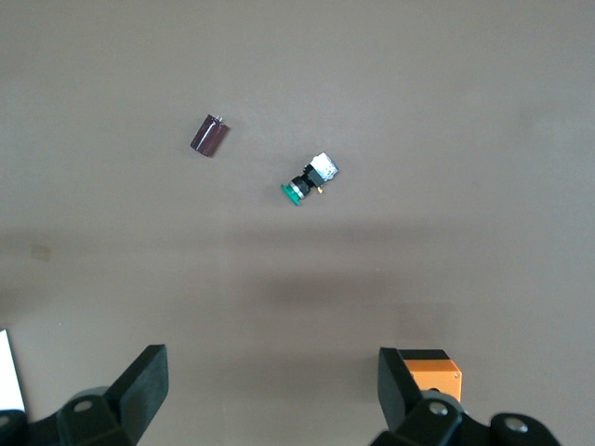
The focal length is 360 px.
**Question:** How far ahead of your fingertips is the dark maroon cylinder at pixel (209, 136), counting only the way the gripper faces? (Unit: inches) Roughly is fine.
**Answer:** Estimated 14 in.

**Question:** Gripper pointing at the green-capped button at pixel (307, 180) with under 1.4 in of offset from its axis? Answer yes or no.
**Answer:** no

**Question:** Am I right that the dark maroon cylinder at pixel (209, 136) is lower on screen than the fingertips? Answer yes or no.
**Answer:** No.

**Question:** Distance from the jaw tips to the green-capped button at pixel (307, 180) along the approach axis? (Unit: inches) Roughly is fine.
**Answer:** Looks like 14 in.

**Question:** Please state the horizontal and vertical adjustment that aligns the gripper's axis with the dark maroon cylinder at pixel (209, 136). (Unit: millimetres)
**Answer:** Go 109 mm left and 141 mm up.

